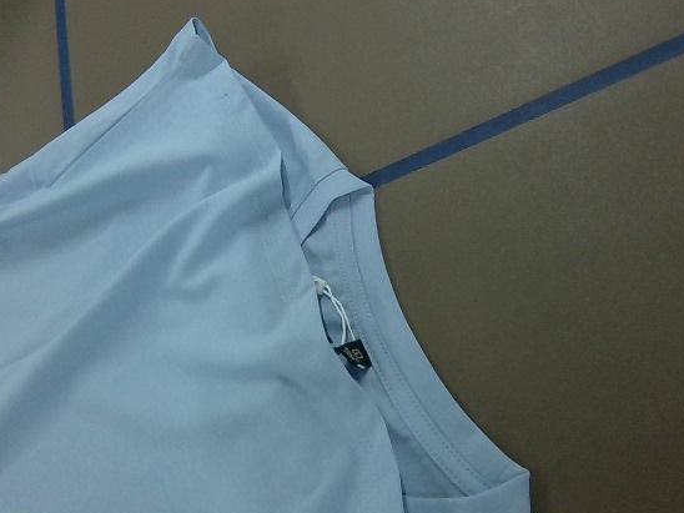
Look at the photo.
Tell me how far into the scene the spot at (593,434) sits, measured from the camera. about 244 mm
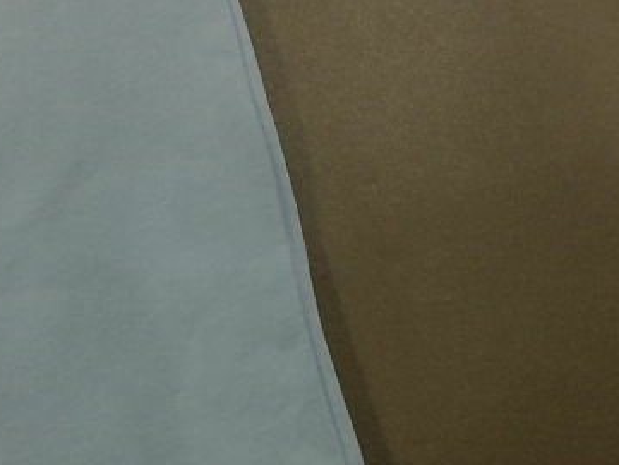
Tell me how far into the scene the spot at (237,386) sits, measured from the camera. about 198 mm
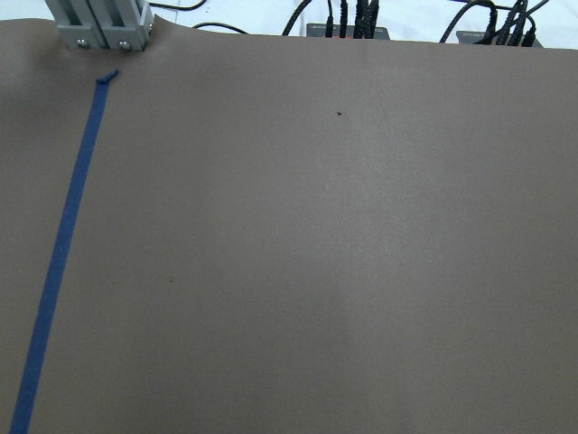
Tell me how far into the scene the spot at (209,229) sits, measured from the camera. about 285 mm
